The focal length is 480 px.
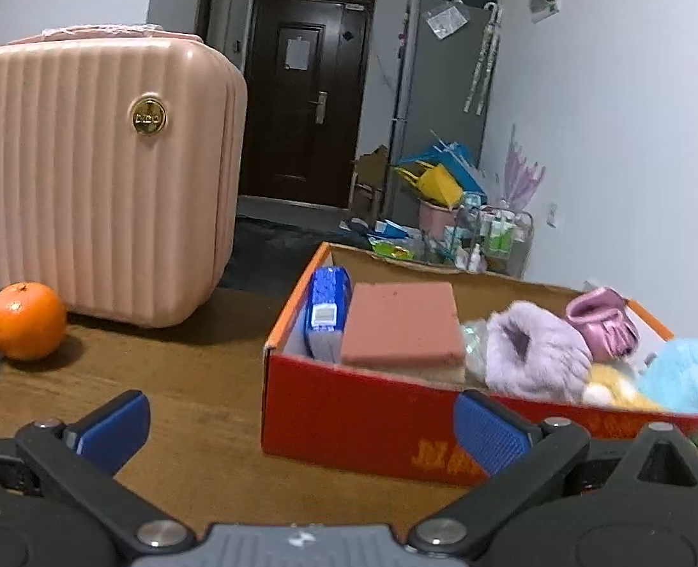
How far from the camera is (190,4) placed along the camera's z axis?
265.0 cm

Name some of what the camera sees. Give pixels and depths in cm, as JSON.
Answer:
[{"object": "pink sponge block", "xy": [401, 325], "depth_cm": 28.5}, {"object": "pink ribbed case", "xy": [83, 182], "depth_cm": 31.2}, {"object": "pink satin pouch", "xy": [603, 319], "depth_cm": 32.9}, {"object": "orange", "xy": [27, 319], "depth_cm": 27.7}, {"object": "red cardboard box", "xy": [370, 419], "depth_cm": 24.4}]

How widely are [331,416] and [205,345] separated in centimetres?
16.3

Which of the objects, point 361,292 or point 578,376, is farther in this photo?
point 361,292

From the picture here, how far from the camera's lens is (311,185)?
4.637 m

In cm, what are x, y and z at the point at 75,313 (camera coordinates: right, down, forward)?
(-24.1, 2.7, 37.3)

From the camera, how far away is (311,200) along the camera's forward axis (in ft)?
15.374

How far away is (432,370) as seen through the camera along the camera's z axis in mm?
253

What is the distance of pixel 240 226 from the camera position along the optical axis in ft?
3.921

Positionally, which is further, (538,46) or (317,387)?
(538,46)

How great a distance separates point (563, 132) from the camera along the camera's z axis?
5.444 feet

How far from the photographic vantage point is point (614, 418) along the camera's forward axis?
0.231 meters

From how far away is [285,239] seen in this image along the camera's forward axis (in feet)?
3.849

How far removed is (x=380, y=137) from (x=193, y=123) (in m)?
4.370

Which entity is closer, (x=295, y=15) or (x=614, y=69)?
(x=614, y=69)

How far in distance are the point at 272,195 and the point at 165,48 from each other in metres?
4.489

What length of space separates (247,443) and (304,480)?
4.4cm

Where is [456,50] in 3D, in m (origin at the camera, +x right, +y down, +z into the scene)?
(0.671, -1.393, 2.591)
